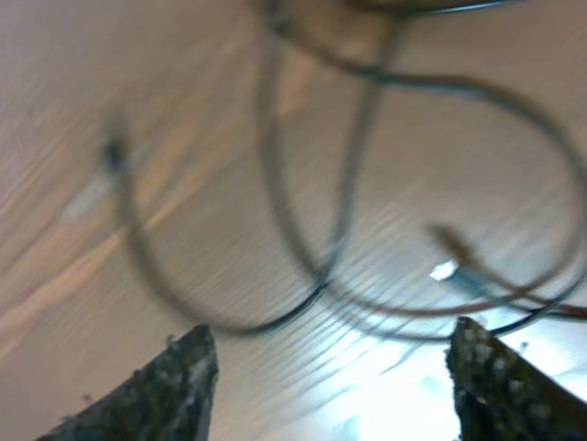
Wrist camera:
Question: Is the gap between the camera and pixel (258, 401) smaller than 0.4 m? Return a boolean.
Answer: True

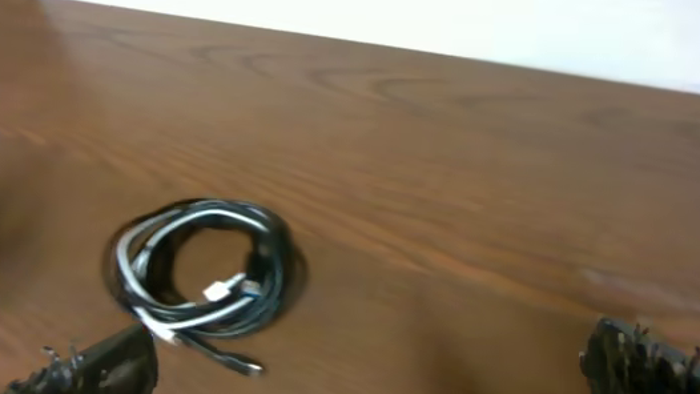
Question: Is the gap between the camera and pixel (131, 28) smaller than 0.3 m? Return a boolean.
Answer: False

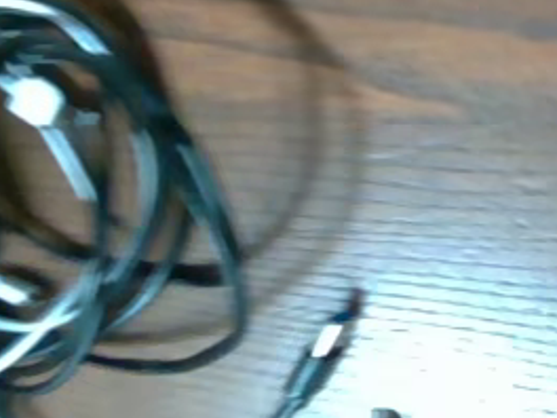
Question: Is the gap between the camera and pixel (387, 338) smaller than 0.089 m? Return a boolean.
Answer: False

